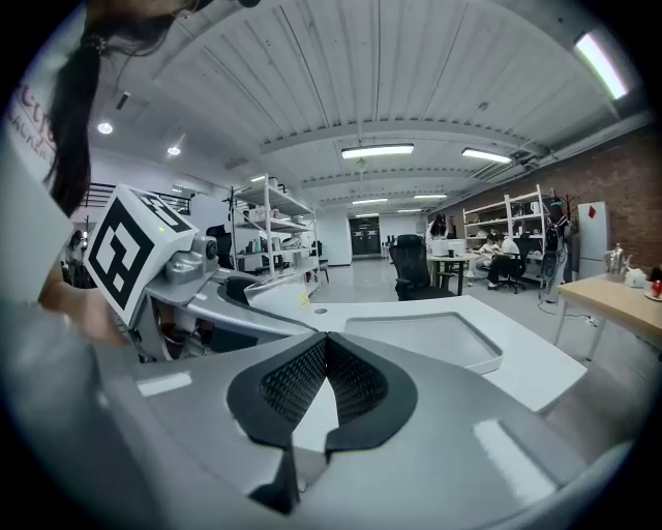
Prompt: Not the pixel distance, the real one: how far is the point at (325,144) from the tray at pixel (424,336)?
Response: about 3.04 m

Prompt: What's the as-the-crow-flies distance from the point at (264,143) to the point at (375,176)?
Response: about 2.67 m

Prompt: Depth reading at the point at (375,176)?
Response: about 3.55 m

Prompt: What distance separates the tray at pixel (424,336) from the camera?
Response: about 0.34 m

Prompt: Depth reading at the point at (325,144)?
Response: about 2.36 m

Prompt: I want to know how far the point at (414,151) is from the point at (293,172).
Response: about 2.67 m

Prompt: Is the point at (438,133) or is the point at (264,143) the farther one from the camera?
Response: the point at (264,143)

